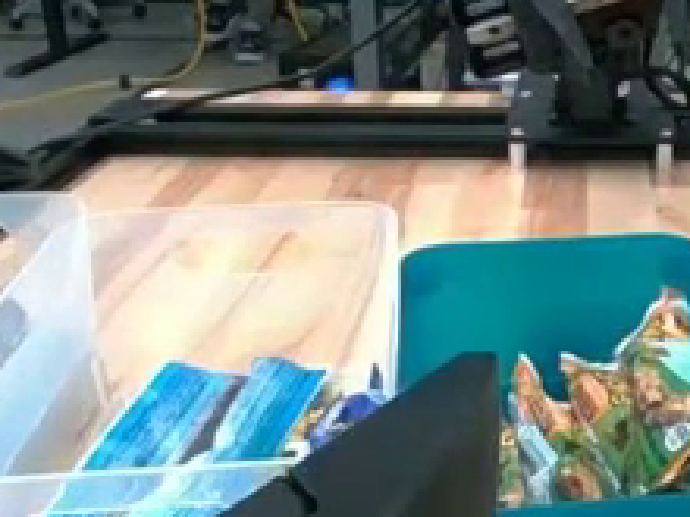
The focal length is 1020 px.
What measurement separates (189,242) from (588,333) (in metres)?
0.28

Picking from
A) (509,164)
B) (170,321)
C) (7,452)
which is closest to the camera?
(7,452)

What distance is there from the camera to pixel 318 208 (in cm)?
64.8

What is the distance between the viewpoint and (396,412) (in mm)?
90

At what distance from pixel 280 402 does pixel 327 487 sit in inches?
13.18

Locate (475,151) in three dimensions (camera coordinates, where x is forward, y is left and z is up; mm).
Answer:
(774, -99, 81)

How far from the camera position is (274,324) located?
53.4 centimetres

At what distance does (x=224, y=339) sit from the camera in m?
0.53

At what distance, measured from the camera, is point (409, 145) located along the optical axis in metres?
0.78

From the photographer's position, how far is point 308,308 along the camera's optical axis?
54.5 centimetres

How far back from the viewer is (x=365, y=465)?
0.08 m

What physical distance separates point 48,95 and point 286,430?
320.4 centimetres

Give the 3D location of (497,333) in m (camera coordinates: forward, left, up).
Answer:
(0.446, -0.067, -0.033)

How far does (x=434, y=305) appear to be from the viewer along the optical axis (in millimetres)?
436

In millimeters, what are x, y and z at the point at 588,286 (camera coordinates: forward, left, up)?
(434, -105, -13)

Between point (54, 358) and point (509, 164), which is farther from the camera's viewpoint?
point (509, 164)

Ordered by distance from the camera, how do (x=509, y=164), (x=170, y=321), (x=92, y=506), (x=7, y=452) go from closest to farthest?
(x=92, y=506), (x=7, y=452), (x=170, y=321), (x=509, y=164)

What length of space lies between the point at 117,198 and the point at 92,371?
264mm

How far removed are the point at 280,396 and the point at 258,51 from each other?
3.24m

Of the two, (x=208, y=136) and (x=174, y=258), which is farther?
(x=208, y=136)

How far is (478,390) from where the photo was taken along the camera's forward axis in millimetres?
94

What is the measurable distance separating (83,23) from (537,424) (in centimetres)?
401.1

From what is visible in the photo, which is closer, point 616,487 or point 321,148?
point 616,487
